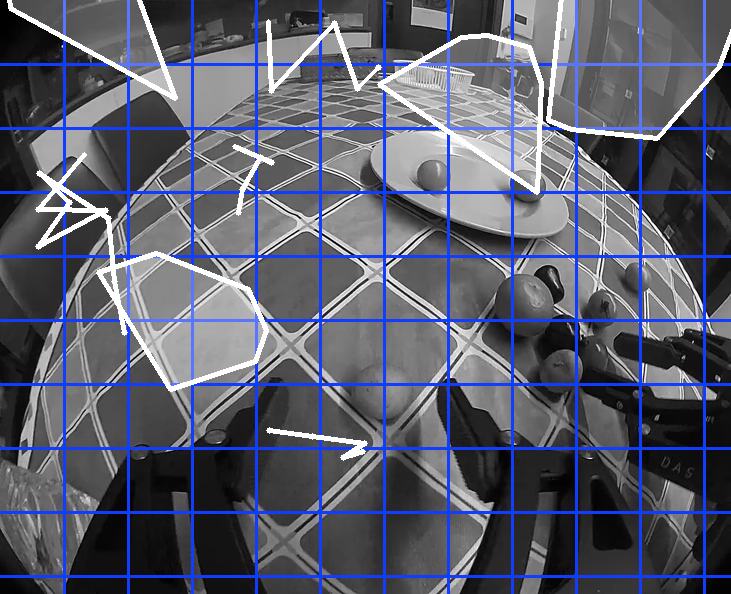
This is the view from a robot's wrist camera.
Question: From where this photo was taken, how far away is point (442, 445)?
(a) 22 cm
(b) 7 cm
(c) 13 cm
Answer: (c)

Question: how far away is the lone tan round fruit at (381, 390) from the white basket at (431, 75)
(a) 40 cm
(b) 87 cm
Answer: (b)

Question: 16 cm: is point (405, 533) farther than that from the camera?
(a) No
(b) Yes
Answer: (a)

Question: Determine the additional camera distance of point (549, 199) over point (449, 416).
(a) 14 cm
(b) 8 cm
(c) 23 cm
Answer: (a)

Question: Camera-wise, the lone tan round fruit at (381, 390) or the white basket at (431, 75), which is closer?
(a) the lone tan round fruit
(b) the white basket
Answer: (a)

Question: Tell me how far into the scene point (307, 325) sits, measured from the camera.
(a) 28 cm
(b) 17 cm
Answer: (b)

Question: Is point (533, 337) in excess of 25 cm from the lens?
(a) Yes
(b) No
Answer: (b)

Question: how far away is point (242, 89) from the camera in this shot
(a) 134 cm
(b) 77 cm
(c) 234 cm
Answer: (a)

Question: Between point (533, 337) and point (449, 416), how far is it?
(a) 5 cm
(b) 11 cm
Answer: (b)

